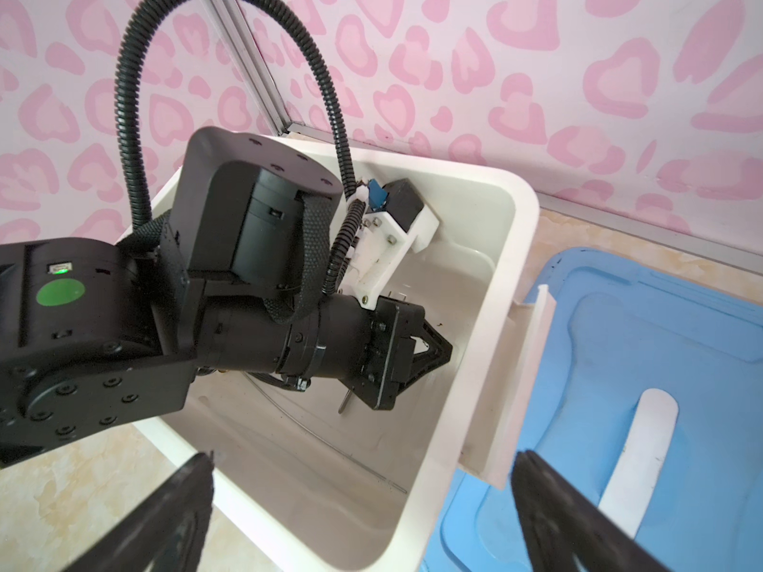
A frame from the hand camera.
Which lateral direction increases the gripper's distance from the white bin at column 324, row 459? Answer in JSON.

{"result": "right"}

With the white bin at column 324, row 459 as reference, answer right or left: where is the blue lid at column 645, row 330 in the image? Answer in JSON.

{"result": "right"}

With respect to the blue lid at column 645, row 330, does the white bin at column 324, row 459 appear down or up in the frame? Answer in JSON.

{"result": "down"}

